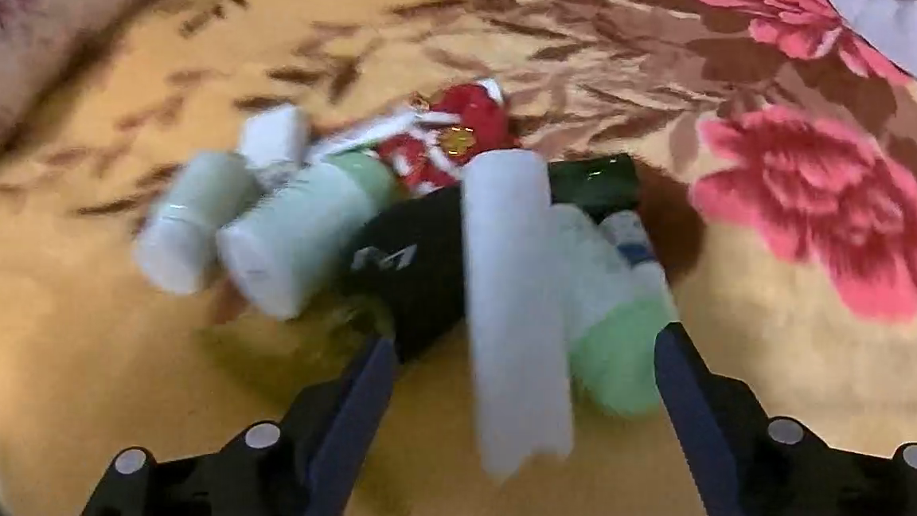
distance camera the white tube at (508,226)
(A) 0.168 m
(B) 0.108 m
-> A
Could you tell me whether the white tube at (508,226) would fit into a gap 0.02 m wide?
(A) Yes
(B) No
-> B
